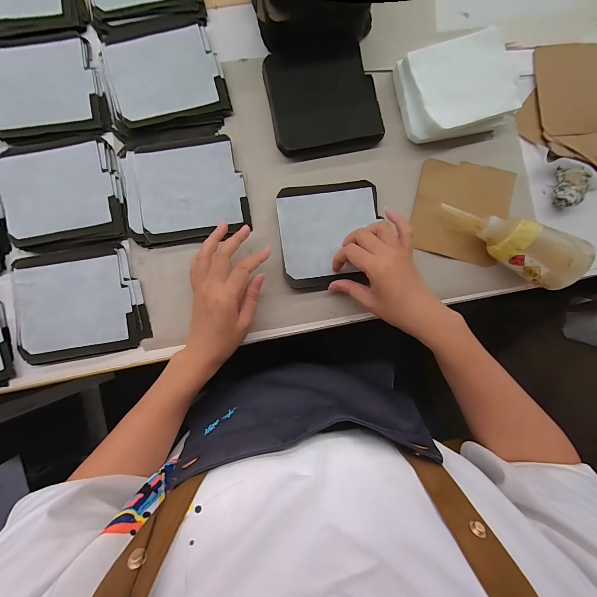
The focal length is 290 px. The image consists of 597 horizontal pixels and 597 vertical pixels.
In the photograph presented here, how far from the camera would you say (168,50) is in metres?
0.385

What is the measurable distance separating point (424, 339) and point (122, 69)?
0.506 metres

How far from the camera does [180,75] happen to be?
15.05 inches

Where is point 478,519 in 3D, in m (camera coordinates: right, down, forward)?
(0.126, 0.155, 0.207)

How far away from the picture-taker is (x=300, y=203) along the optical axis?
1.241ft

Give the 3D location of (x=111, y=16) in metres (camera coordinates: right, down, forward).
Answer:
(-0.245, -0.369, 0.386)

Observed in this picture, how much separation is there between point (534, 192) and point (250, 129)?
1.300ft

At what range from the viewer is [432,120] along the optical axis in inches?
14.43

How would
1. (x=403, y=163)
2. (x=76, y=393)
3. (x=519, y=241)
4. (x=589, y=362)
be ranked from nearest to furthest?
(x=519, y=241) < (x=403, y=163) < (x=589, y=362) < (x=76, y=393)

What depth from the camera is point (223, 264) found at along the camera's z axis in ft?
1.109

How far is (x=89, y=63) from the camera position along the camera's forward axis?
1.261 feet

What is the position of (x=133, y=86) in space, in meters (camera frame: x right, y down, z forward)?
(-0.213, -0.275, 0.382)

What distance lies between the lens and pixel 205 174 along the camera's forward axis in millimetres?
383

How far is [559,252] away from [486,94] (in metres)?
0.214

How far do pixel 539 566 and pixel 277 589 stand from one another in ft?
0.527

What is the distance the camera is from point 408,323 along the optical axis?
1.031ft

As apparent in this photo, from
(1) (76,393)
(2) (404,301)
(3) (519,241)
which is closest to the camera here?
(2) (404,301)

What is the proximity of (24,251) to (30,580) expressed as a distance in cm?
35.8

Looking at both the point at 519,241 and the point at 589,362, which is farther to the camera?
the point at 589,362

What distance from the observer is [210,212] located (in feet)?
1.259

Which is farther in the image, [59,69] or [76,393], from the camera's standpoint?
[76,393]

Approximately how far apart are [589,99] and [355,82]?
1.130ft

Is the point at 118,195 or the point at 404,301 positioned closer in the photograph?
the point at 404,301
